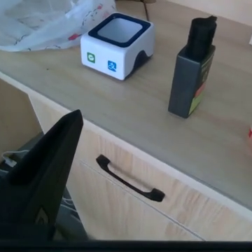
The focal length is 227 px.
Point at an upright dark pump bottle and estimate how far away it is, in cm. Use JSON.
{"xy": [193, 70], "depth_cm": 28.7}
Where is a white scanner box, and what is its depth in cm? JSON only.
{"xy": [116, 45], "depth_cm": 37.7}
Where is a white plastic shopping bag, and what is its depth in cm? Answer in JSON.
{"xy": [24, 24], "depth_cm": 50.6}
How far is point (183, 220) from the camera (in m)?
0.381
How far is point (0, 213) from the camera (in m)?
0.062
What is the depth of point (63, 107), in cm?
35.8
